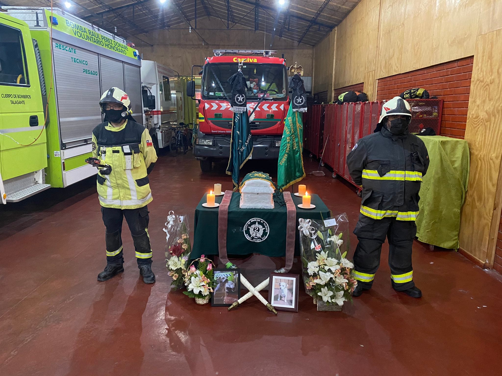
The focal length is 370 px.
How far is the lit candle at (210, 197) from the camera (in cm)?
353.1
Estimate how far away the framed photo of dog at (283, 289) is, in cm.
315.4
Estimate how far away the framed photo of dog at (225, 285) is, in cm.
322.3
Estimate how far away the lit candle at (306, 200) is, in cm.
354.1
